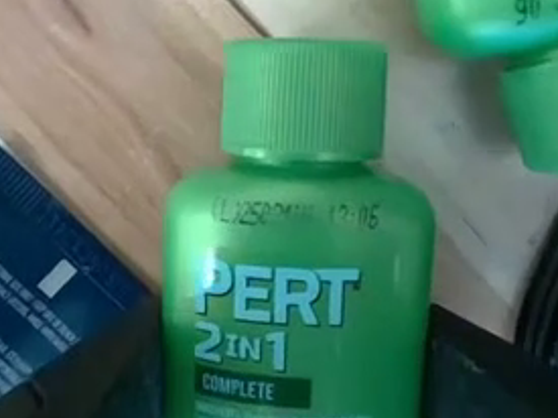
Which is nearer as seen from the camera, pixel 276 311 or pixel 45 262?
pixel 276 311

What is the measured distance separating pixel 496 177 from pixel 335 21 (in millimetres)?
36

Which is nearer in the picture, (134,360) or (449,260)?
(134,360)

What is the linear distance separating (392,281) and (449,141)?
1.19 inches

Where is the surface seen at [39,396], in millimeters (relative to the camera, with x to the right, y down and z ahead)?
(-26, 20, 68)

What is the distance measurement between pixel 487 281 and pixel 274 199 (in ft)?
0.148

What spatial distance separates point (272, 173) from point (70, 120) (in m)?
0.040

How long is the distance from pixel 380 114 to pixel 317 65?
0.012 m

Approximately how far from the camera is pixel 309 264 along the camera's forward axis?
3.44 inches

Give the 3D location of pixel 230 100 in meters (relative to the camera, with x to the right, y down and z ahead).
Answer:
(-0.007, -0.015, 0.093)

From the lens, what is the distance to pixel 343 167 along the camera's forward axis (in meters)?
0.092

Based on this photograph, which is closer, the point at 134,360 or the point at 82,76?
the point at 134,360

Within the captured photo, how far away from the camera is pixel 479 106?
107mm

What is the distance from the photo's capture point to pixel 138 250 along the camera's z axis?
11.1cm

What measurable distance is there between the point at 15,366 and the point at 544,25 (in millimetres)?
95

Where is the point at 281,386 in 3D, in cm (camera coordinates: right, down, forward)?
(0.0, 2.4, 8.9)

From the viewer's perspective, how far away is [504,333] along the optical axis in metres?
0.113

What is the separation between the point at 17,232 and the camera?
0.355ft

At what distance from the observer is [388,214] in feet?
0.292

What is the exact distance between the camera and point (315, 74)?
8.8 cm

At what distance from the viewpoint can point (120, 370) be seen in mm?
76
